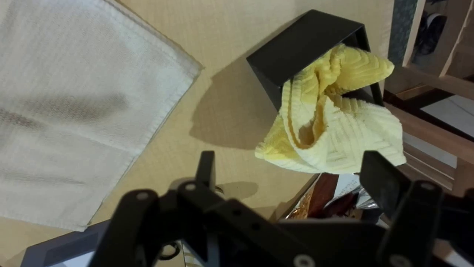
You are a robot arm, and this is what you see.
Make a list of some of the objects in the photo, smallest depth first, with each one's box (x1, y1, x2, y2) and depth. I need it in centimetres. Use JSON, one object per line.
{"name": "yellow cloth", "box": [255, 44, 406, 174], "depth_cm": 31.0}
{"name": "black box", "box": [247, 10, 383, 110], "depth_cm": 34.5}
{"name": "white cloth napkin", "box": [0, 0, 201, 231], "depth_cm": 34.7}

